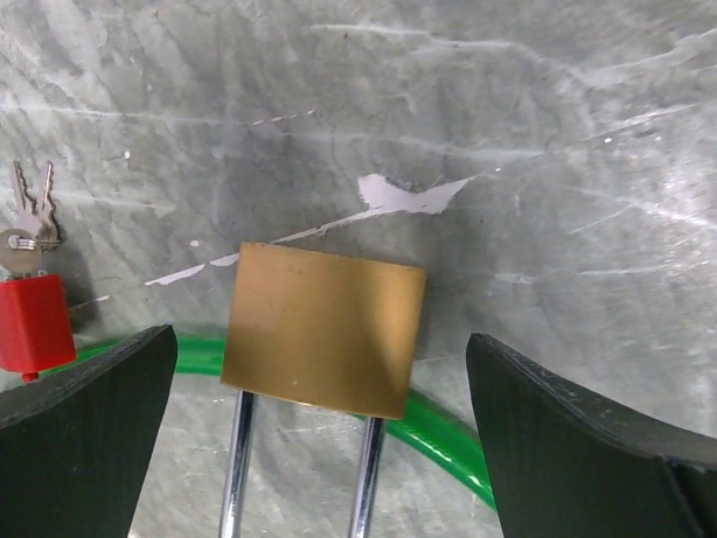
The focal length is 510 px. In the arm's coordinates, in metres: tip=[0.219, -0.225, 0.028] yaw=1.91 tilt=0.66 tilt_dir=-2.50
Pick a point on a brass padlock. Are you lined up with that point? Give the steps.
Brass padlock: at (324, 330)
Where the gripper would land if it went straight down: (321, 342)
Gap right in the picture ≈ 0.002 m
Gap up in the picture ≈ 0.005 m
Picture right, in the arm's axes = (cos(yaw), sin(yaw)) = (cos(1.91), sin(1.91)) = (-0.333, 0.943)
Picture up, in the arm's axes = (-sin(yaw), cos(yaw)) = (-0.943, -0.333)
Move = gap right × picture right + gap up × picture up = 0.002 × (-0.333, 0.943) + 0.005 × (-0.943, -0.333) = (-0.005, 0.000) m
Target = tip + move = (0.219, -0.225) + (-0.005, 0.000) = (0.214, -0.225) m
Distance to move = √((-0.005)² + 0.000²) = 0.005 m
Lined up (within 0.02 m)? 0.005 < 0.02, so yes
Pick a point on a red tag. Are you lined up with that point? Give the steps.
Red tag: at (26, 318)
Where the gripper would land if it went straight down: (321, 342)
Gap right in the picture ≈ -0.096 m
Gap up in the picture ≈ 0.002 m
Picture right, in the arm's axes = (cos(yaw), sin(yaw)) = (cos(1.91), sin(1.91)) = (-0.333, 0.943)
Picture up, in the arm's axes = (-sin(yaw), cos(yaw)) = (-0.943, -0.333)
Move = gap right × picture right + gap up × picture up = -0.096 × (-0.333, 0.943) + 0.002 × (-0.943, -0.333) = (0.030, -0.091) m
Target = tip + move = (0.219, -0.225) + (0.030, -0.091) = (0.249, -0.316) m
Distance to move = √(0.030² + (-0.091)²) = 0.096 m
Lined up (within 0.02 m)? 0.096 ≥ 0.02, so no
